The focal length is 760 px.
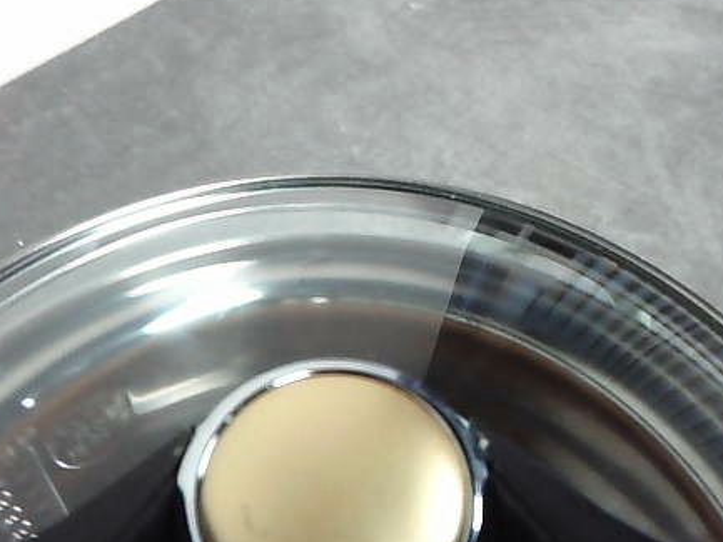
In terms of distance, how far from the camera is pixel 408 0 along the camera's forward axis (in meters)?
0.624

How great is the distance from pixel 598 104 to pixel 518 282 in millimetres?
389

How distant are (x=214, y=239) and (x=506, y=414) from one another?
0.081 meters

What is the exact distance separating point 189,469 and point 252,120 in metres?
0.429

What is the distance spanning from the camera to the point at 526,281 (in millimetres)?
178

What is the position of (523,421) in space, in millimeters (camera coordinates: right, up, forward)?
(35, -33, 166)

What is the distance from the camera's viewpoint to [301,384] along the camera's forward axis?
10.9 centimetres

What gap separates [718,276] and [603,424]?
29.6 cm

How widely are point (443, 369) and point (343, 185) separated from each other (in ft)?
0.174

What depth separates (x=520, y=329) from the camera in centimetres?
17.5

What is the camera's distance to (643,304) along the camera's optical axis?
0.170 m

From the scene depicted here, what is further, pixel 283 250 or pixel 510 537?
pixel 283 250

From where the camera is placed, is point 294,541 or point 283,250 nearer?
point 294,541

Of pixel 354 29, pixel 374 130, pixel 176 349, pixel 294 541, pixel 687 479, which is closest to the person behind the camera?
pixel 294 541

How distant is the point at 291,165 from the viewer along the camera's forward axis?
0.481 metres

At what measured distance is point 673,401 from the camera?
0.160 metres

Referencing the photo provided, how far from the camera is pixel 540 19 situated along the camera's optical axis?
606 mm

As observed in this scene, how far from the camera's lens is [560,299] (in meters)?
0.174

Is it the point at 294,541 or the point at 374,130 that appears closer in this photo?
the point at 294,541

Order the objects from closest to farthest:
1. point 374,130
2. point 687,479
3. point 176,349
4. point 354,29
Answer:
point 687,479, point 176,349, point 374,130, point 354,29

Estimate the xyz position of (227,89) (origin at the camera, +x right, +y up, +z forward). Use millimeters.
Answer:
(-94, 128, 537)

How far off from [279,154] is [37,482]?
355 millimetres

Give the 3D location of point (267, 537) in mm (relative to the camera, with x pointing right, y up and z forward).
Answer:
(-12, -33, 94)
